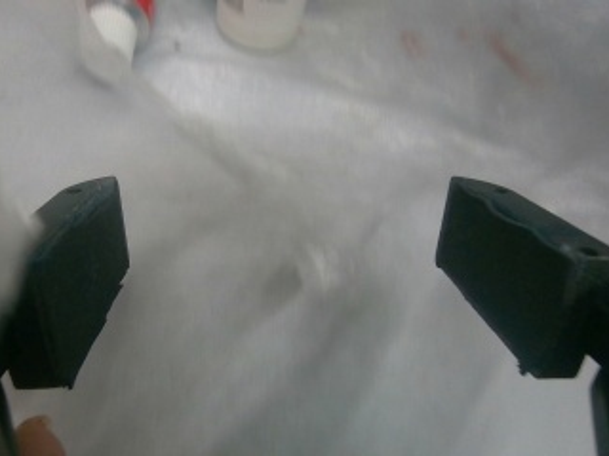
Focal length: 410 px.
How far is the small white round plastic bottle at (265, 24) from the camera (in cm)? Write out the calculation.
True size: about 3.0 cm
Endpoints: (217, 24), (299, 24)
Apparent size = 299 - 217 = 82 px
Distance from the camera = focal length * true size / apparent size = 410 * 3.0 / 82 = 15.0 cm
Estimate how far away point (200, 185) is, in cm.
11.8
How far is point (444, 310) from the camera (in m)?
0.114
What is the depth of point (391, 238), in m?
0.122
